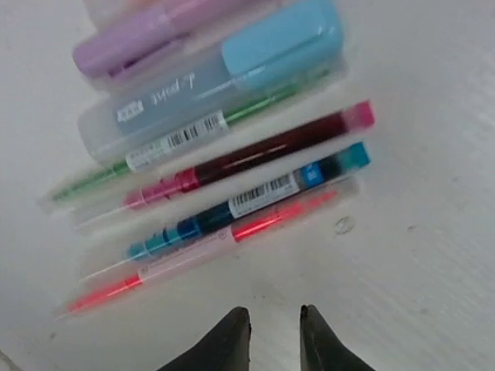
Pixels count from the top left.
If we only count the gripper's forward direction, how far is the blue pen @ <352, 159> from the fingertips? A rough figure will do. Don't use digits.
sixty-one millimetres
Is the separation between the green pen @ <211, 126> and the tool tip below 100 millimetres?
yes
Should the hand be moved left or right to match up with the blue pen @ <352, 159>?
right
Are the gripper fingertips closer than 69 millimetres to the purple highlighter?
no
